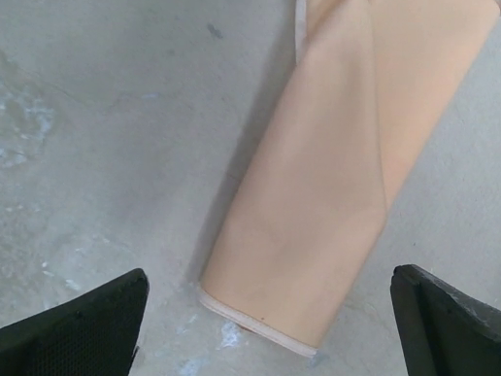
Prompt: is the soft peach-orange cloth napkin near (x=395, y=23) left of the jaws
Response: no

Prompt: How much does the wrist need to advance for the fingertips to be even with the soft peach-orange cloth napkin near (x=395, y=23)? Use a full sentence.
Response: Only counting the approach direction, the soft peach-orange cloth napkin near (x=395, y=23) is forward of the fingertip plane by 0.159 meters.

